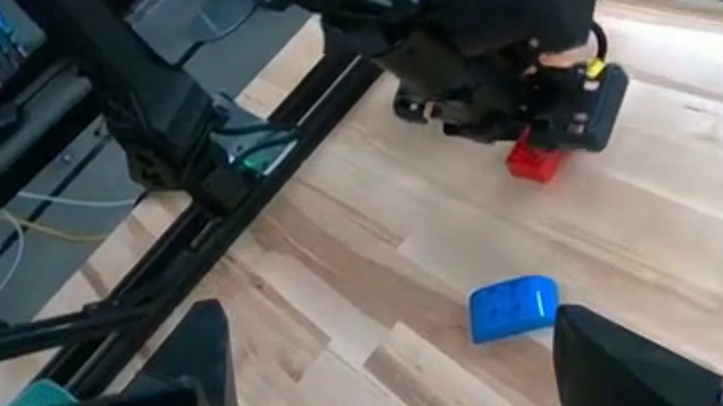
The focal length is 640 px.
Tell me if the small blue block at (512, 305) would slide into a 2.2 inches opening without touching the sides. True or false? True
